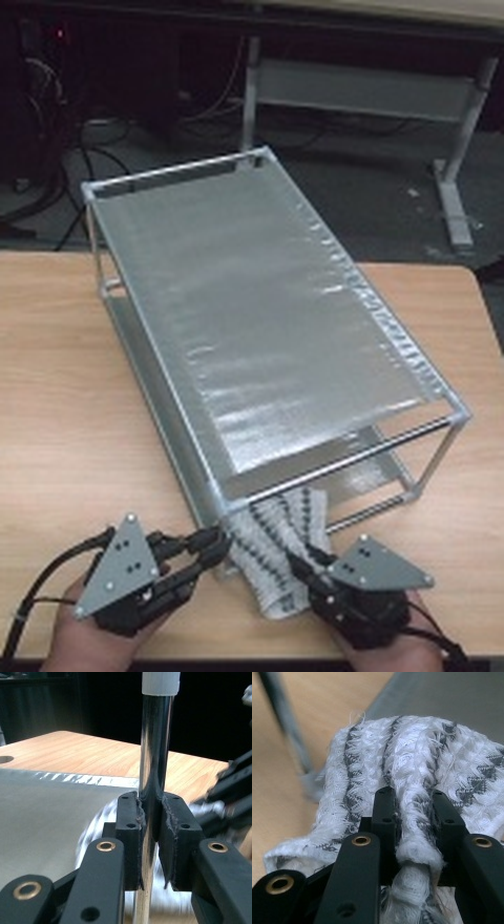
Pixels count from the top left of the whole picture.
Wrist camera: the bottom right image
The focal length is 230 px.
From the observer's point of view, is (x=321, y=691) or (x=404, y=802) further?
(x=321, y=691)

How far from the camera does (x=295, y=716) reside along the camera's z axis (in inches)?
9.68

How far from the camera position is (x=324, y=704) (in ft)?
0.85

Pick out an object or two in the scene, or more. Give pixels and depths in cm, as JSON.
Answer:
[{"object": "white-and-grey cloth", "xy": [419, 761], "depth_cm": 9.8}]

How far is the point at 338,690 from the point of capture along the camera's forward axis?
0.28 metres

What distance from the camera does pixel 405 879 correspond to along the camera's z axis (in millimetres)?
75

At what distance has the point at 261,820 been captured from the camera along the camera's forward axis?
16.2cm

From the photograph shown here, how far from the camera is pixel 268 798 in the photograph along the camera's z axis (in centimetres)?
17.4

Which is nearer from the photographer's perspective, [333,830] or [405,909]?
[405,909]

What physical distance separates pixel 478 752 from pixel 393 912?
0.297 feet

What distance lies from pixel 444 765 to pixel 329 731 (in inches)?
5.94

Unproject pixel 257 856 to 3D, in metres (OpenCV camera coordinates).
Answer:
(-0.076, 0.037, 0.148)

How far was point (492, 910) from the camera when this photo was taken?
50 millimetres

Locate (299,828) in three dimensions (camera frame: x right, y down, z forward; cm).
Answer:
(-5.2, 2.1, 15.6)

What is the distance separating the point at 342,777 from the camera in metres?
0.11

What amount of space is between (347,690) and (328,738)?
0.10 m

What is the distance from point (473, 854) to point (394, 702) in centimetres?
23.6

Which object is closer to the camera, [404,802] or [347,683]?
[404,802]
